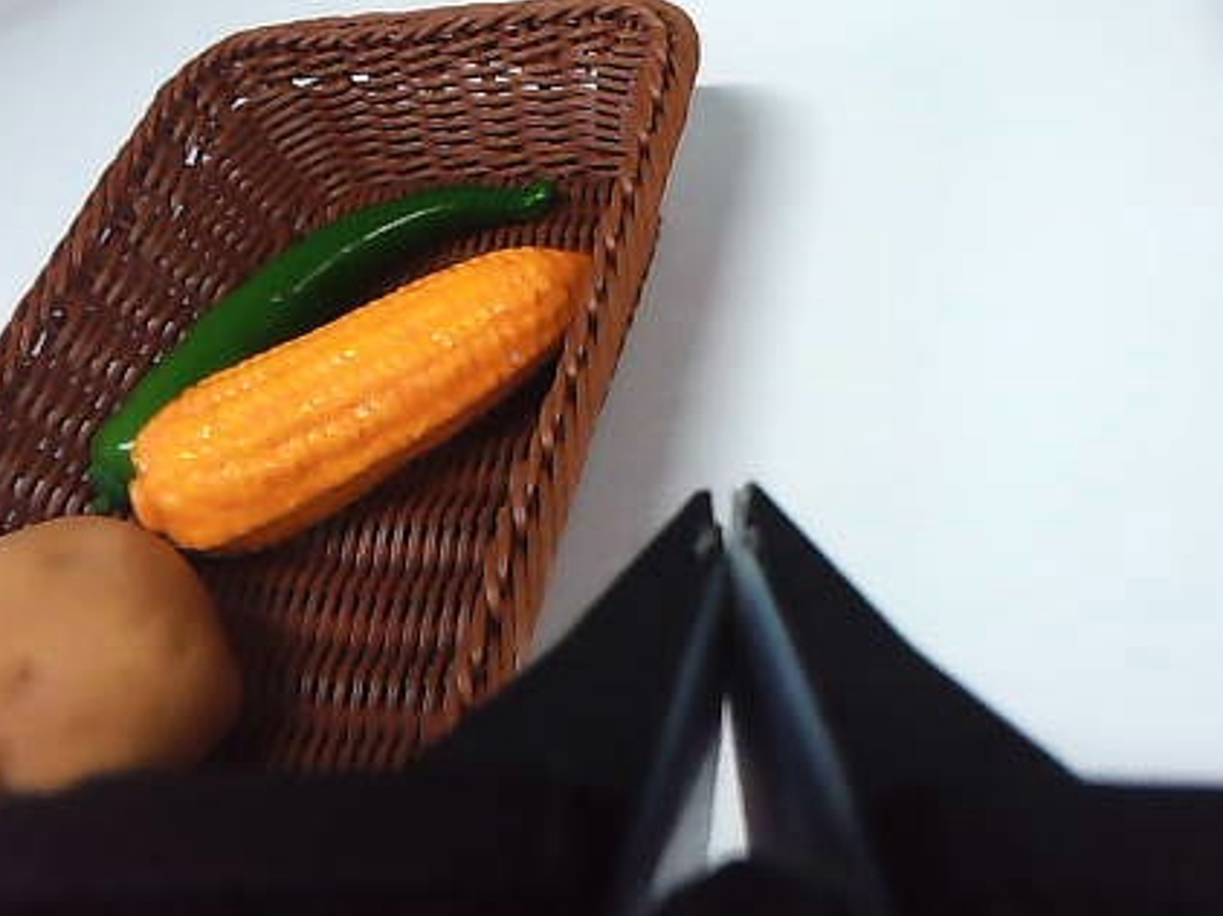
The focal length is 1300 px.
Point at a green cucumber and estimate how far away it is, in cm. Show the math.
Pixel: (305, 297)
Edges: (91, 455), (479, 186)
Apparent span = sqrt((479 - 91)**2 + (455 - 186)**2) = 472 px
True span ~ 14.1 cm
Distance = focal length * true span / apparent span = 1300 * 14.1 / 472 = 38.8 cm
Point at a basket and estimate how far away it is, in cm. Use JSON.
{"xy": [520, 508], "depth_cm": 29.9}
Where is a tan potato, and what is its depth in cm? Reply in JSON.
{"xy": [79, 656], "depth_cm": 30.5}
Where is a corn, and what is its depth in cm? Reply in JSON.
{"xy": [355, 395], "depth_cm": 35.1}
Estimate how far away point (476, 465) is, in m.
0.38
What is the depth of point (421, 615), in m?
0.35
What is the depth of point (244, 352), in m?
0.39
